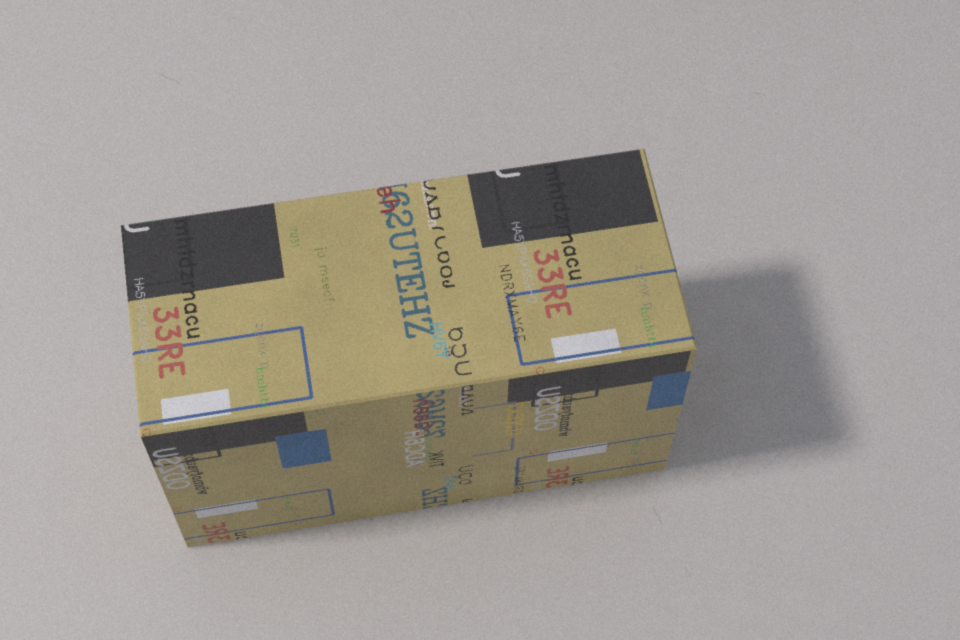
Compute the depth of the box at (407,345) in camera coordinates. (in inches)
18.8 inches.
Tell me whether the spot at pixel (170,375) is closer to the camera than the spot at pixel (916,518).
Yes.
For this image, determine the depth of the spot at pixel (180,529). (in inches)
20.8 inches.
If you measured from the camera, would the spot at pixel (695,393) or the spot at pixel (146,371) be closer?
The spot at pixel (146,371).
